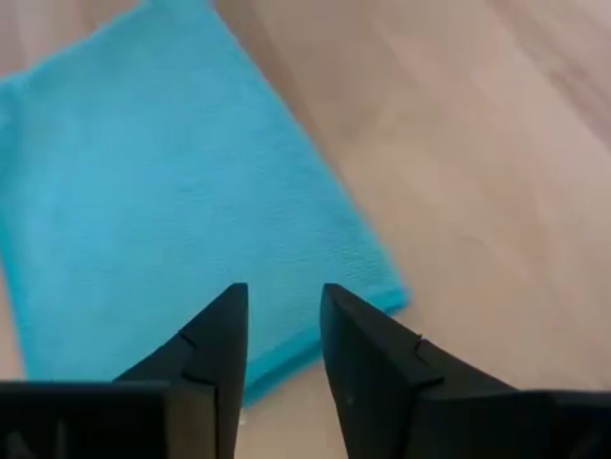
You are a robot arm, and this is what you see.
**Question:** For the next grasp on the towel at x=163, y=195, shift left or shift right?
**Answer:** left

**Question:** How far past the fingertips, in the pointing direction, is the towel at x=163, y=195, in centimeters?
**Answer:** ~9.8 centimeters

